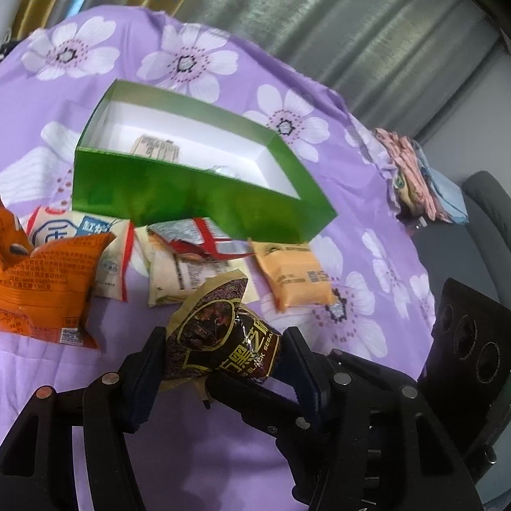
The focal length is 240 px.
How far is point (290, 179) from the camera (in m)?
0.33
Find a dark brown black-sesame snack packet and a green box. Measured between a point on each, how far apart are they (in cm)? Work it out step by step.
Dark brown black-sesame snack packet: pixel (213, 332), depth ~ 9.9 cm
Green box: pixel (276, 201), depth ~ 21.6 cm
Gap across the image ~ 10.3 cm
Depth gap = 21.6 - 9.9 = 11.7 cm
Total distance = sqrt(gap across the image**2 + depth gap**2) = sqrt(10.3**2 + 11.7**2) = 15.6 cm
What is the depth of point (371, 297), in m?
0.34
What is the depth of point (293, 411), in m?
0.09
